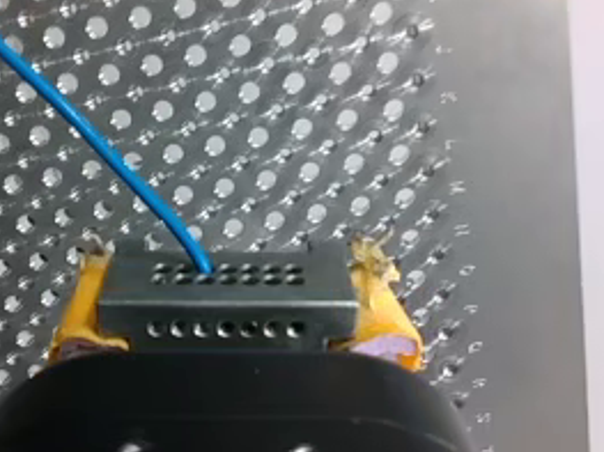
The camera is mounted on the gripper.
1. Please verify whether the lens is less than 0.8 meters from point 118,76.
yes
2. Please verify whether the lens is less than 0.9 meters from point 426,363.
yes
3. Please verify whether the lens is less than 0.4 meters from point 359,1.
yes
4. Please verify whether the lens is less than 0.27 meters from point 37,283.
no
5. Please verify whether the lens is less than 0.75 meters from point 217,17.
yes
